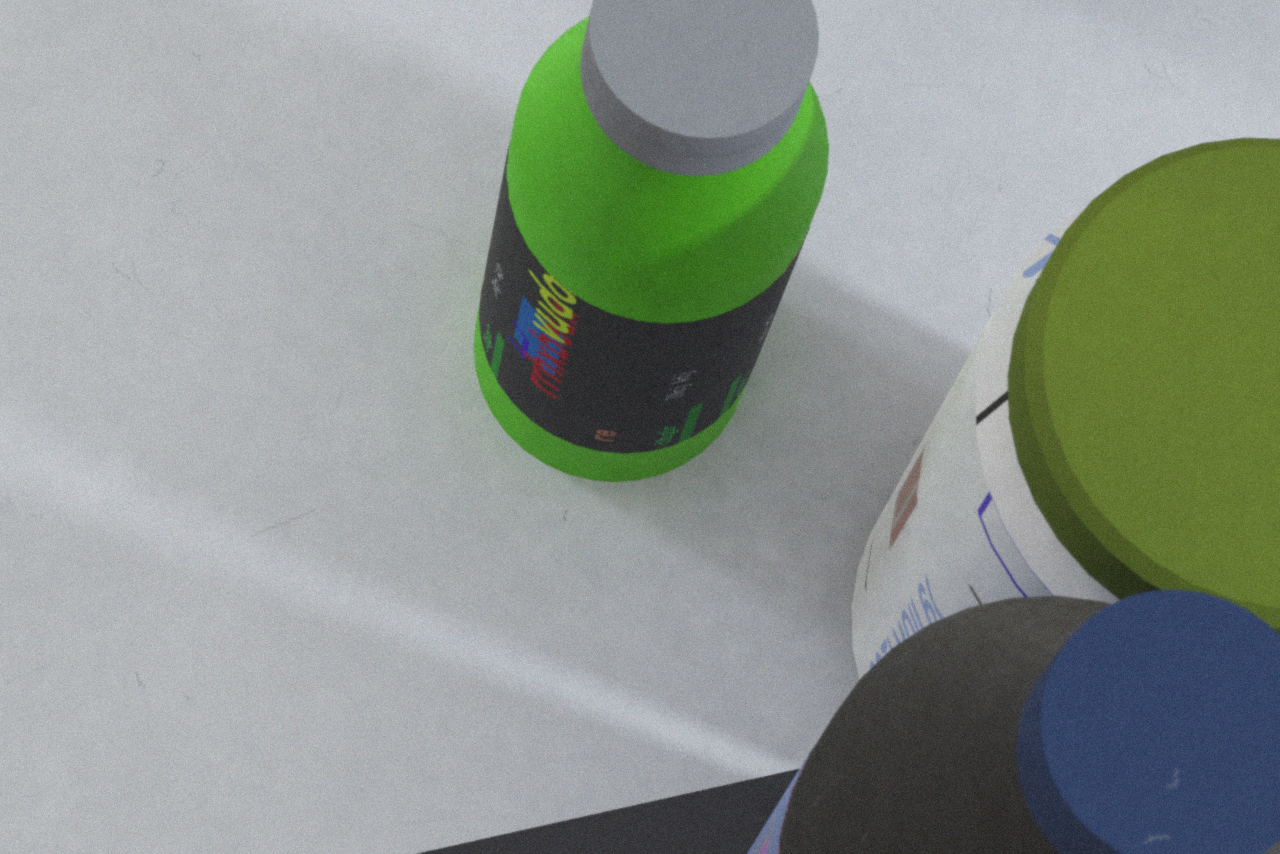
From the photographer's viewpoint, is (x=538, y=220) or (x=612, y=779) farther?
(x=612, y=779)

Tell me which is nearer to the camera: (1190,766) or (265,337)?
(1190,766)

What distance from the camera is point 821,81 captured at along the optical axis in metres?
0.637

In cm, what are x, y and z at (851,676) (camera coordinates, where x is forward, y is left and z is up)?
(60.5, -3.3, -3.9)

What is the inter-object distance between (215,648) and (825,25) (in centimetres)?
14.6

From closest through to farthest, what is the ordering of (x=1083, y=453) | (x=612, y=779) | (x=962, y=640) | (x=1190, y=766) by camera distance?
(x=1190, y=766)
(x=962, y=640)
(x=1083, y=453)
(x=612, y=779)

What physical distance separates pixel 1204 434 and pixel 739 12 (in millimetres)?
82

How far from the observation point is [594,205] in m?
0.521

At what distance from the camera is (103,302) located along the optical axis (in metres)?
0.612

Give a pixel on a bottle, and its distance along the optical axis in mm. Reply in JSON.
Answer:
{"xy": [648, 228], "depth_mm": 520}

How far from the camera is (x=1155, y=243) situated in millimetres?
492

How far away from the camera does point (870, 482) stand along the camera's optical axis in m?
0.616

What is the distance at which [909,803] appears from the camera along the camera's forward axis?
1.432 ft

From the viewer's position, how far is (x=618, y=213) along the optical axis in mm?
520

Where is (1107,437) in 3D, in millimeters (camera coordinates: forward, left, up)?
(483, -58, -1)

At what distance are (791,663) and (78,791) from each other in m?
0.112

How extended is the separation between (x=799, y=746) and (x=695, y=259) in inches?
4.18

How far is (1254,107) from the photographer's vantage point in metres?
0.644
